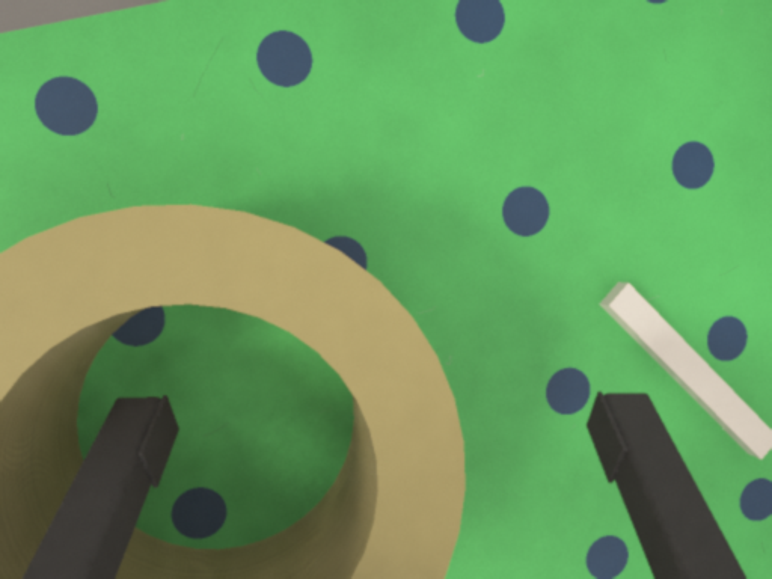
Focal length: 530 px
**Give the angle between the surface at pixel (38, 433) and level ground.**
90 deg

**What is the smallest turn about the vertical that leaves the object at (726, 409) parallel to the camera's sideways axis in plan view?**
43 deg

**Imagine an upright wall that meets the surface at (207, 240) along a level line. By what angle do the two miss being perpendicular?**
0 deg

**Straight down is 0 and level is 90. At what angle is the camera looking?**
10 deg

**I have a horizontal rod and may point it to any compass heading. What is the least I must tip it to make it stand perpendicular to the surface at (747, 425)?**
90 deg

